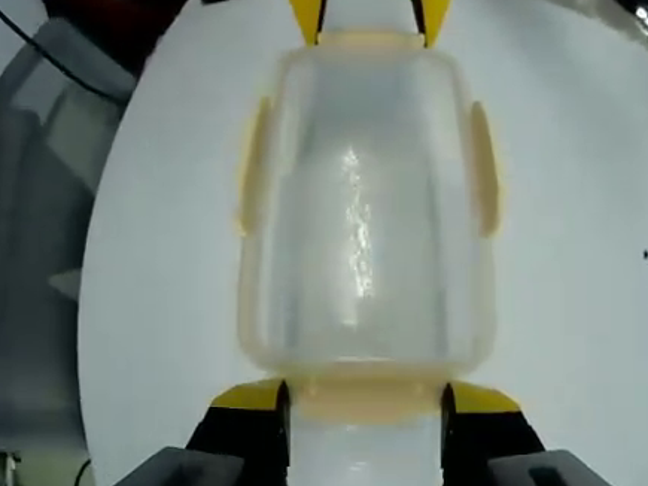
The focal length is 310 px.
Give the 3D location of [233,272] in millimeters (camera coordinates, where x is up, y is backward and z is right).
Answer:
(-22, -234, -70)

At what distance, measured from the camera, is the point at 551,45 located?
11.85 inches

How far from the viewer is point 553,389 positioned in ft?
0.599

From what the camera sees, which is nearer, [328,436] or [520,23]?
[328,436]

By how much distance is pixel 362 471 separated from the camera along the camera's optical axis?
18.2 cm

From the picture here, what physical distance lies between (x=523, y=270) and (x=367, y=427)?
0.558 ft

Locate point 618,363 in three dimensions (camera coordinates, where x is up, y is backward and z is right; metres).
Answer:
(-0.112, -0.177, 0.265)

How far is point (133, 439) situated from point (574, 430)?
1.240 ft

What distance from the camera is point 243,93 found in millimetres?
290

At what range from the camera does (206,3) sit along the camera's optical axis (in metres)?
0.372

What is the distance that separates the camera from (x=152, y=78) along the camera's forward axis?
0.319m

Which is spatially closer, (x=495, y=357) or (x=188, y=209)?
(x=495, y=357)

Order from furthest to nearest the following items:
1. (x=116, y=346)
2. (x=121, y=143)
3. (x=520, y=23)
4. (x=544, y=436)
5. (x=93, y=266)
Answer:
(x=520, y=23), (x=121, y=143), (x=93, y=266), (x=116, y=346), (x=544, y=436)

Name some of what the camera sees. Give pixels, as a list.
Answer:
- grey chair (21, 225)
- container (364, 210)

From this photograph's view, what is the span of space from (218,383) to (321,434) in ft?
0.273

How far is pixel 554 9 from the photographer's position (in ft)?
1.118

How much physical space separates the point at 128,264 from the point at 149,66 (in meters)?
0.274

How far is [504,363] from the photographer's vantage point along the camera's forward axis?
0.196m
